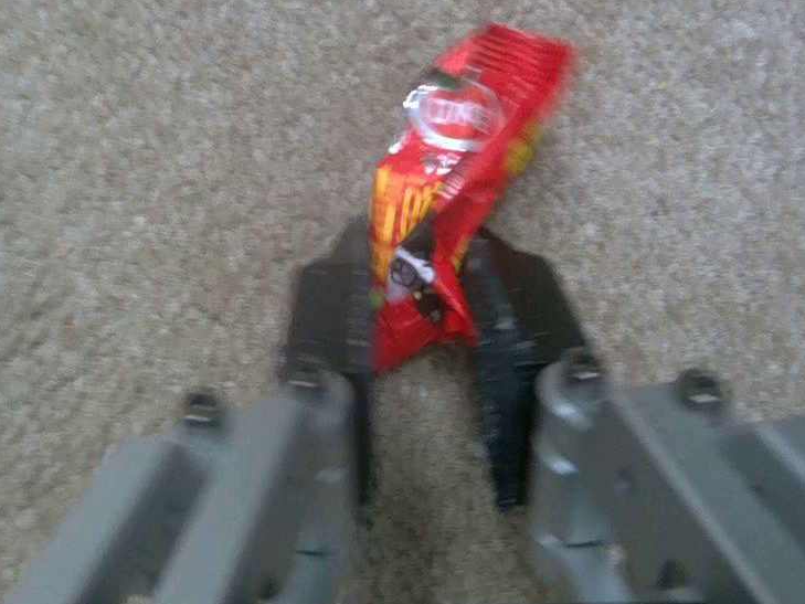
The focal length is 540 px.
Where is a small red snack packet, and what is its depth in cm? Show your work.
Pixel: (478, 109)
Opposite edges: (375, 172), (488, 212)
Size in the image = √((488 - 375)² + (212 - 172)²) = 120 px
Physical size ≈ 2.5 cm
Depth = focal length × physical size / size in the image = 540 × 2.5 / 120 = 11.2 cm
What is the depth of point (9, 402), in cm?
12.4
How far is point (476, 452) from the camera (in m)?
0.12
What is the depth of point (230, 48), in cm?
14.3
